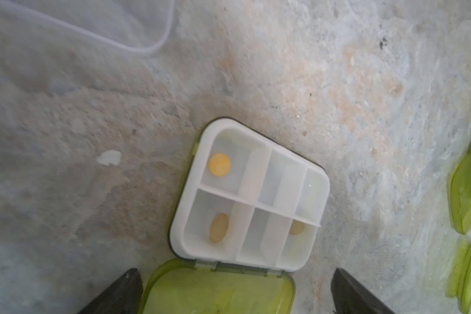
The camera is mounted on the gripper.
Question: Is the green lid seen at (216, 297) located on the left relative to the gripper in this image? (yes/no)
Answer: Yes.

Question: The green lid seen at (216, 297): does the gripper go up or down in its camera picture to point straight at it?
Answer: Down.

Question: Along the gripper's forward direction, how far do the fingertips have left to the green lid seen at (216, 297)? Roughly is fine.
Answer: Approximately 1cm.

